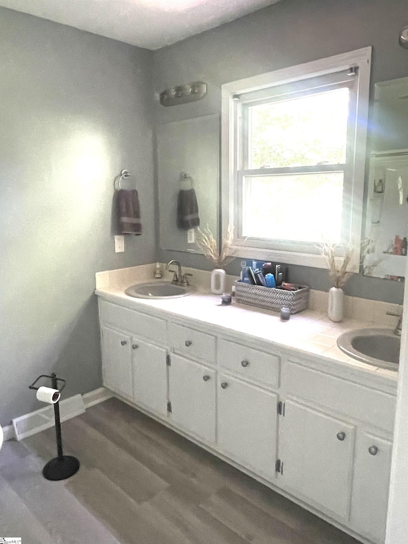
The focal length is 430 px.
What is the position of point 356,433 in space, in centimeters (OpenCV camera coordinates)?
(61, 65, 171)

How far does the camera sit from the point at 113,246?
9.92ft

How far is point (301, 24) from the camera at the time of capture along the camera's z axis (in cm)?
226

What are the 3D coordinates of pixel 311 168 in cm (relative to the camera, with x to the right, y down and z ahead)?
(60, -57, 238)

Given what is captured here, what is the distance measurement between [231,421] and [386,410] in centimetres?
84

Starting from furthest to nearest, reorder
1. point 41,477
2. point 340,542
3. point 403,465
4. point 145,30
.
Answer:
point 145,30
point 41,477
point 340,542
point 403,465

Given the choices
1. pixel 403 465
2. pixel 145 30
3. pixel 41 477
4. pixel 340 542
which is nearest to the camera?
pixel 403 465

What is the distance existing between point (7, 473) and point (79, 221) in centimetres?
152

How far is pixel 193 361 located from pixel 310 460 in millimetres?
781

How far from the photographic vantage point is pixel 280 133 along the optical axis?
2556mm

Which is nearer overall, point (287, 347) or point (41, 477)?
point (287, 347)

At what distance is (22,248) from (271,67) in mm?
1793

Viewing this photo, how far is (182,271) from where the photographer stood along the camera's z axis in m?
3.12

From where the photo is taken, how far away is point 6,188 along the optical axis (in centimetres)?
244

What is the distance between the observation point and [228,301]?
2.53m

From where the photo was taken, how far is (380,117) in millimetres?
2046

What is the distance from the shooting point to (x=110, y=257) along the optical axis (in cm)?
301

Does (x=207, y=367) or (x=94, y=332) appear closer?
(x=207, y=367)

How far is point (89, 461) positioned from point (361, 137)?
2255mm

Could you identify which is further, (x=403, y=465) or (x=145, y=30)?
(x=145, y=30)

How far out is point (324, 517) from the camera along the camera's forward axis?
192 cm

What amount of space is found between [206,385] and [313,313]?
2.33 ft

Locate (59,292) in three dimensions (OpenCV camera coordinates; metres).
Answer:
(-0.94, 0.13, 2.76)
